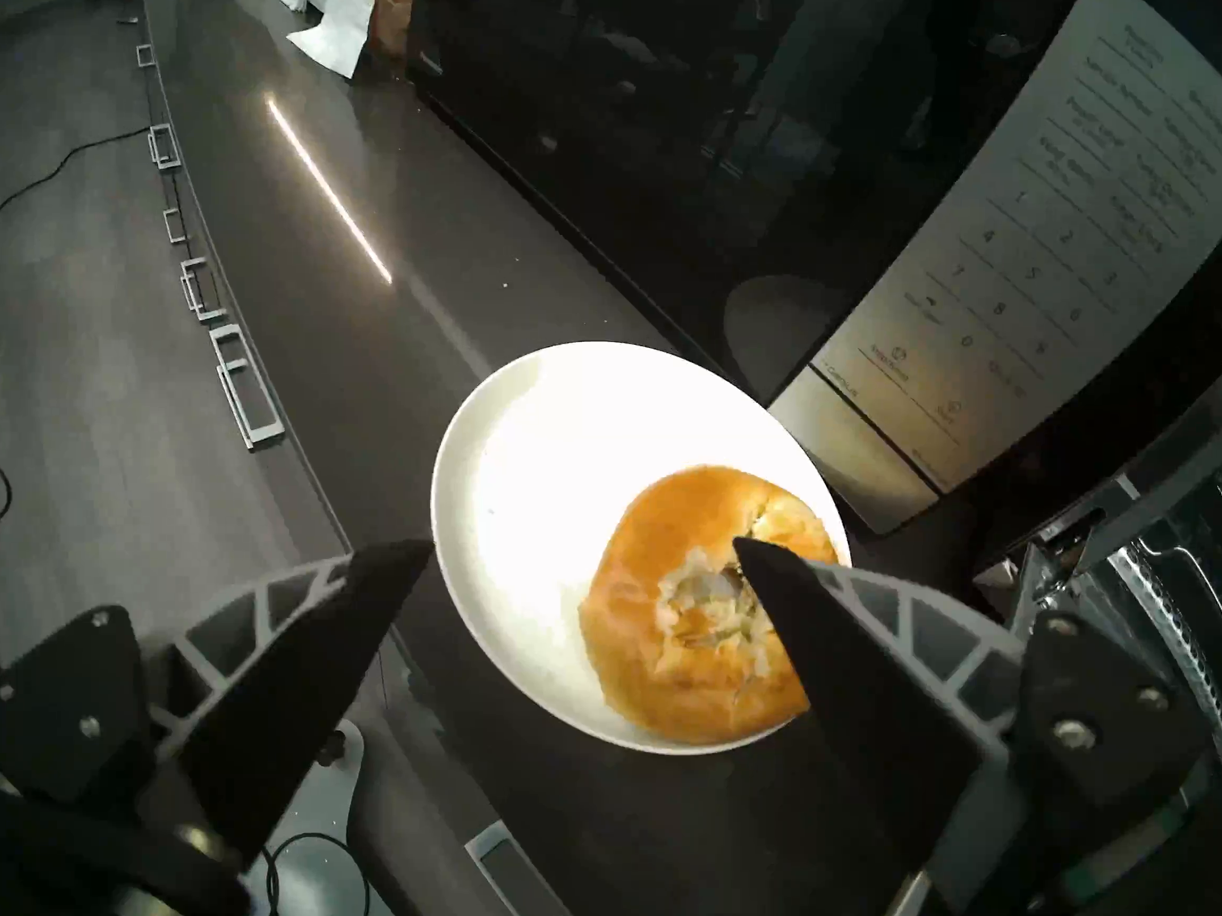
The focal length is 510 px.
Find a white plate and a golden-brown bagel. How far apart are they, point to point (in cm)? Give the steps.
White plate: pixel (548, 451), depth ~ 23.1 cm
Golden-brown bagel: pixel (689, 662), depth ~ 15.4 cm
Gap in the image plane ~ 7.7 cm
Depth gap = 23.1 - 15.4 = 7.7 cm
Distance = sqrt(gap in the image plane**2 + depth gap**2) = sqrt(7.7**2 + 7.7**2) = 10.9 cm
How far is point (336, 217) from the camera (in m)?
0.297
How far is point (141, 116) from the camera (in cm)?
173.6
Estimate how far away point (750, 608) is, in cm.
17.1
